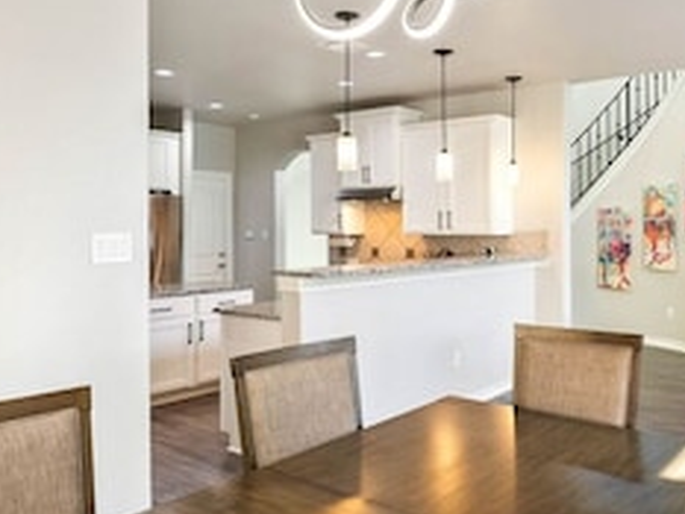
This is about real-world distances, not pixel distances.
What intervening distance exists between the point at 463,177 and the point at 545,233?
36.5 inches

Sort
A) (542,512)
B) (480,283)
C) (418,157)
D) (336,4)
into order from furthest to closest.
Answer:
1. (418,157)
2. (480,283)
3. (336,4)
4. (542,512)

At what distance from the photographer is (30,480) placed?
163cm

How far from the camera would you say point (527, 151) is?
6.20m

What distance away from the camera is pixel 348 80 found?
19.7 ft

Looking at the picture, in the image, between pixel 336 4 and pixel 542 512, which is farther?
pixel 336 4

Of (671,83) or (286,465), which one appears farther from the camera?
(671,83)

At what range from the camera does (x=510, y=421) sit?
224cm

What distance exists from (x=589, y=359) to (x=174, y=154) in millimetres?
5967

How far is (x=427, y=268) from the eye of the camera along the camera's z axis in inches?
190

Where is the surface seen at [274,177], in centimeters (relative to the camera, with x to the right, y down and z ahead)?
(-72, -98, 837)

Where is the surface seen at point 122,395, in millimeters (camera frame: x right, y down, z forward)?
(-885, 567, 3026)

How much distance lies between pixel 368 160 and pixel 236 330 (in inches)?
113

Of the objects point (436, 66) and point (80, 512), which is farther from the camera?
point (436, 66)

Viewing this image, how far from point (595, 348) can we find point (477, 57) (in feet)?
11.0

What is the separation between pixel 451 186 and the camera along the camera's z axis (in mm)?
6361

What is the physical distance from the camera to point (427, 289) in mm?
4866

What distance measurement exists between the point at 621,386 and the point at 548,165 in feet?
13.6

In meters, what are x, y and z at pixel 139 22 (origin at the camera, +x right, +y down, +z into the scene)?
(-0.83, -1.02, 3.02)

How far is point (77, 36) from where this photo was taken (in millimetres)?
2841

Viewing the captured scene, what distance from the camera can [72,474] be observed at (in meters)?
1.70

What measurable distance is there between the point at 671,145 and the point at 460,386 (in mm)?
4201

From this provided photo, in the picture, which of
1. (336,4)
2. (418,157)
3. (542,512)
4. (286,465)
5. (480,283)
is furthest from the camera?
(418,157)
